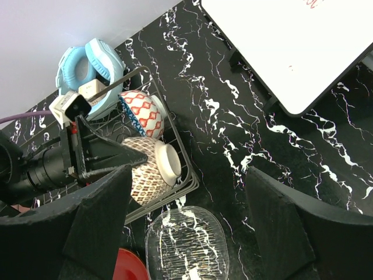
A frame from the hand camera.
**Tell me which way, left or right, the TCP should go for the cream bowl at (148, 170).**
left

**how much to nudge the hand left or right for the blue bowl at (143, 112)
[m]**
left by 0.073 meters

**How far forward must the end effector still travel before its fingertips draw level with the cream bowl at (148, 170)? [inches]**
3.7 inches

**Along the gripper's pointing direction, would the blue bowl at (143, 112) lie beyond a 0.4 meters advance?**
nope

